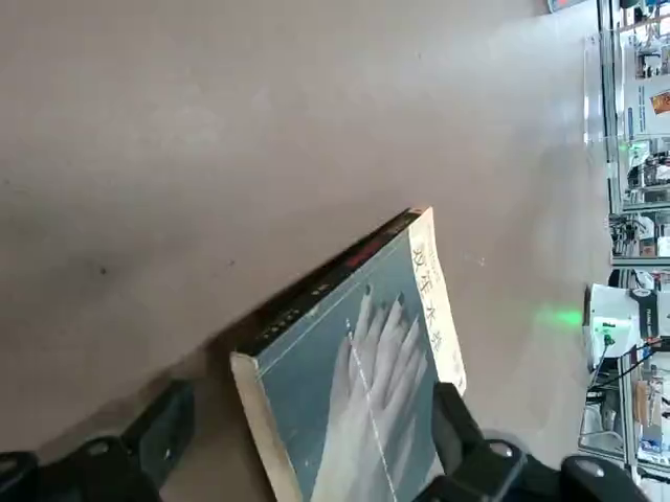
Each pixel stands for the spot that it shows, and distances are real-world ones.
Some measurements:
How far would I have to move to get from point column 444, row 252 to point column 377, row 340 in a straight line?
16.0cm
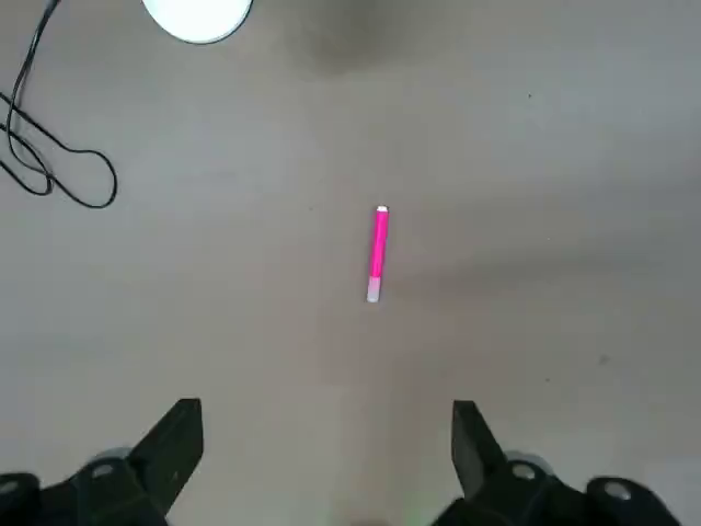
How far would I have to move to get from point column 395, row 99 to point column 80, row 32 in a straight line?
40.6cm
